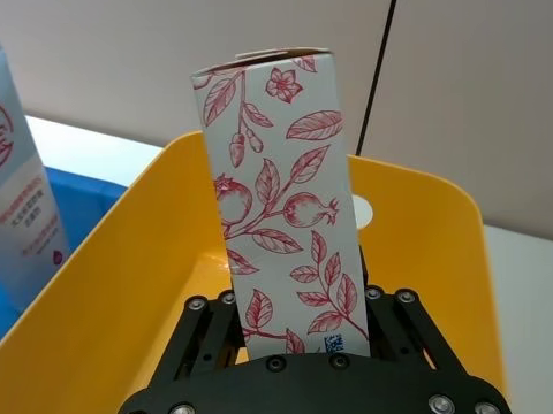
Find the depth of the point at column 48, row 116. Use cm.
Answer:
The depth is 53.6 cm.
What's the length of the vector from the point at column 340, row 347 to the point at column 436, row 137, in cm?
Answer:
approx 31.0 cm
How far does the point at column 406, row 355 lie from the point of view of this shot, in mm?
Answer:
134 mm from the camera.
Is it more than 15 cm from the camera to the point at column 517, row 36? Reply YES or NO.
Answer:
YES
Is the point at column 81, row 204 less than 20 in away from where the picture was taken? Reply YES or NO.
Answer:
YES
